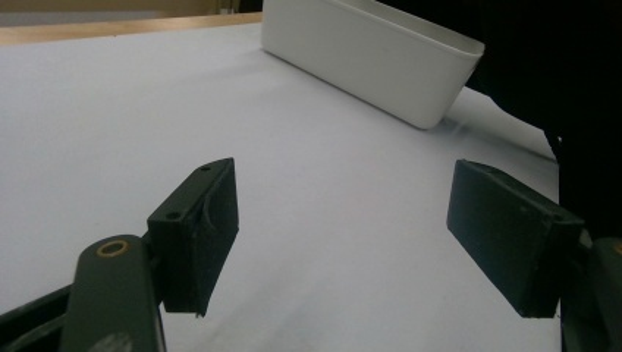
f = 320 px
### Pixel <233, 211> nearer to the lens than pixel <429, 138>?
Yes.

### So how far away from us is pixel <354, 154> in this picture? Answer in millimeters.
About 295 mm.

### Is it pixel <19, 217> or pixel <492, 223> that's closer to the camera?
Pixel <492, 223>.

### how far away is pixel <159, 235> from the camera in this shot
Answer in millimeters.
69 mm or so.

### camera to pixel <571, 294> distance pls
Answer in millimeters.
71 mm from the camera.

